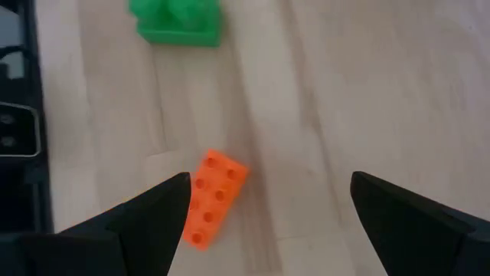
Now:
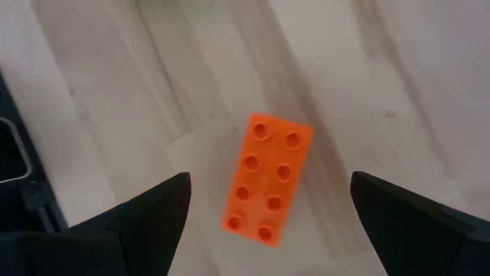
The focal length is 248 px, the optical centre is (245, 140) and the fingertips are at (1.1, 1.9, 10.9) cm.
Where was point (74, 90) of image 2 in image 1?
[91, 99]
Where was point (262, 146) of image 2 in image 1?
[210, 174]
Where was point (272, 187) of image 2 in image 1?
[209, 204]
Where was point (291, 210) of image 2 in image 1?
[220, 225]
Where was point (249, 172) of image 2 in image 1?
[197, 190]
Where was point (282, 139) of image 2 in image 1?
[223, 171]
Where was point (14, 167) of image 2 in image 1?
[27, 146]
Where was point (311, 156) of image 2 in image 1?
[247, 190]
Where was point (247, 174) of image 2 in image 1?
[195, 191]
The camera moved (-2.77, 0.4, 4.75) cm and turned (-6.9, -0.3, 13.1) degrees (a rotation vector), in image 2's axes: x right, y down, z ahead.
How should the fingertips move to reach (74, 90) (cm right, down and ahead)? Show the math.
Match in image 1: (91, 99)
Lens distortion: small, but the point shifts too little to triangulate reliably
Depth ≈ 16.1 cm
Right of the camera = (x - centre x) * depth / focal length = (74 - 245) * 16.1 / 248 = -11.1 cm
Down from the camera = (y - centre y) * depth / focal length = (90 - 140) * 16.1 / 248 = -3.2 cm
From the fingertips = (right, down, depth) - fingertips = (-11.1, -3.2, 16.1) - (1.1, 1.9, 10.9) = (-12.2, -5.1, 5.2) cm
Would closing now pinch that exact spot? no
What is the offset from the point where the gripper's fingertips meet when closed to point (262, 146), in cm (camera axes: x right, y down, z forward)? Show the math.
Match in image 1: (210, 174)
Lens distortion: small
With the camera's turn undone = (210, 174) rotated by (6.9, 0.3, -13.1) degrees = (217, 151)
Parallax in x = 217 - 262 = -45 px
Pixels from centre = 217 - 245 = -28 px
Depth = (focal length * move right - pixels from centre * move ahead) / parallax = (248 * (-2.77) - (-28) * 4.75) / (-45) = (-686.96 - (-133)) / (-45) = -553.96 / (-45) = 12.3 cm
Right of the camera = (x - centre x) * depth / focal length = (262 - 245) * 12.3 / 248 = 0.8 cm
Down from the camera = (y - centre y) * depth / focal length = (146 - 140) * 12.3 / 248 = 0.3 cm
From the fingertips = (right, down, depth) - fingertips = (0.8, 0.3, 12.3) - (1.1, 1.9, 10.9) = (-0.3, -1.6, 1.4) cm
Would closing now pinch that exact spot? no
